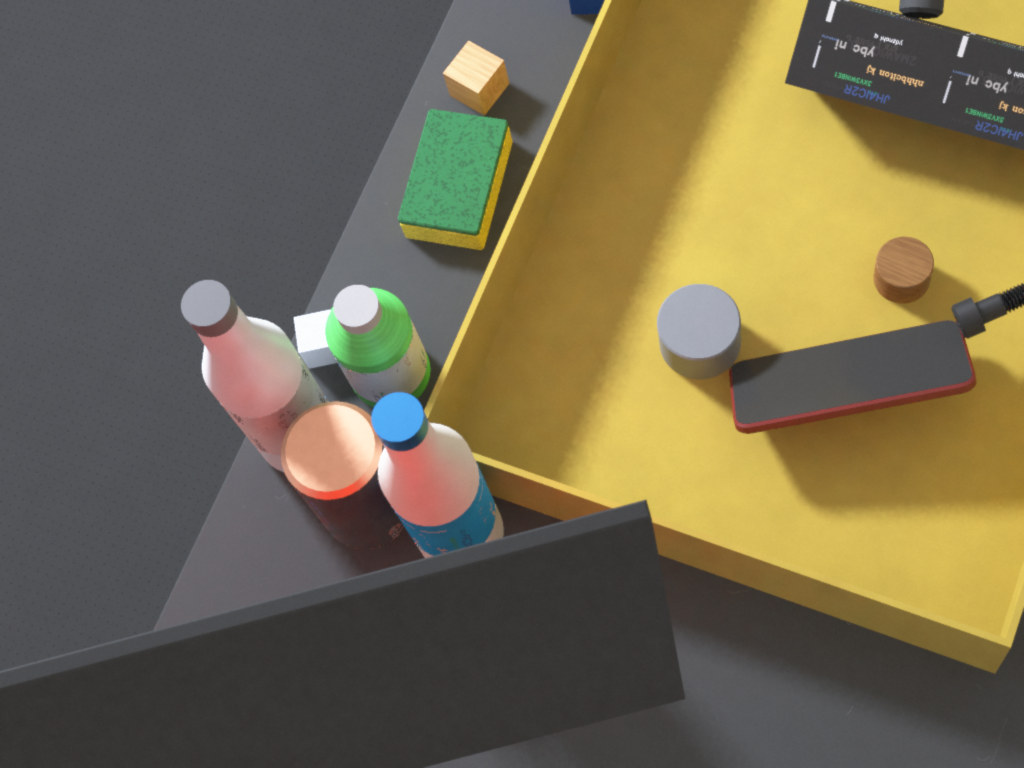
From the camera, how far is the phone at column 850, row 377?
approximately 116.8 cm
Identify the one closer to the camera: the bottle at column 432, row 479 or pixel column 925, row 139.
the bottle at column 432, row 479
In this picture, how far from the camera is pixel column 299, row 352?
approximately 124.0 cm
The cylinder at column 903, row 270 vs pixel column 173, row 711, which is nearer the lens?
pixel column 173, row 711
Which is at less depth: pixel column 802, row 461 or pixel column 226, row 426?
pixel column 802, row 461
